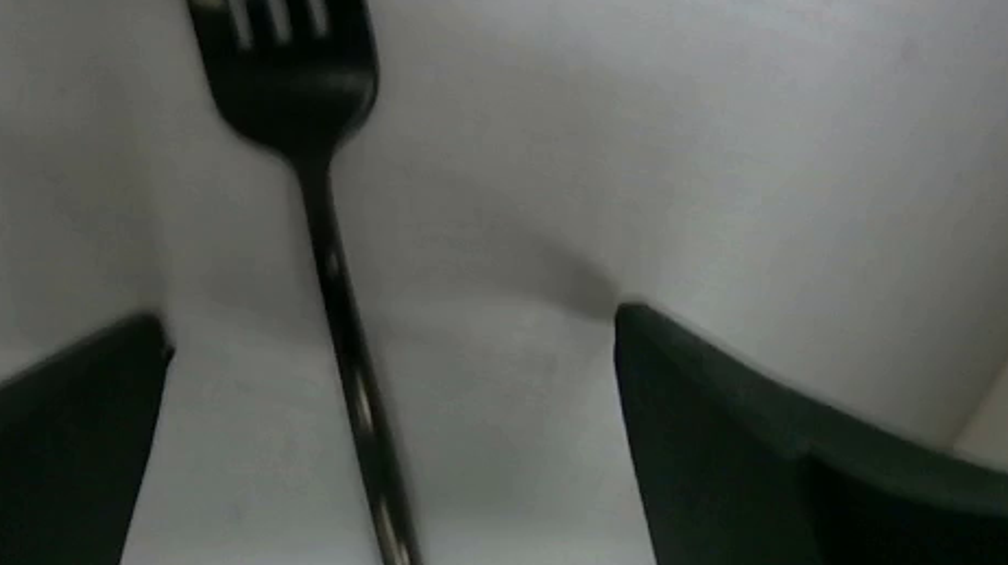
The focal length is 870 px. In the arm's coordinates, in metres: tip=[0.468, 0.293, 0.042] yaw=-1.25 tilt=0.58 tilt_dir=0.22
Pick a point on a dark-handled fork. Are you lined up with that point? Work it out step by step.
Dark-handled fork: pixel (297, 94)
Spot straight below the gripper: (385, 305)
Error right in the picture ≈ -0.013 m
Error up in the picture ≈ 0.039 m
Picture right, in the arm's axes = (cos(yaw), sin(yaw)) = (cos(-1.25), sin(-1.25)) = (0.315, -0.949)
Picture up, in the arm's axes = (-sin(yaw), cos(yaw)) = (0.949, 0.315)
Move = error right * picture right + error up * picture up = -0.013 * (0.315, -0.949) + 0.039 * (0.949, 0.315) = (0.033, 0.025) m
Goal = tip + move = (0.468, 0.293) + (0.033, 0.025) = (0.501, 0.318) m
Length of the move = sqrt(0.033^2 + 0.025^2) = 0.041 m
Lined up (within 0.02 m)? 0.041 >= 0.02, so no
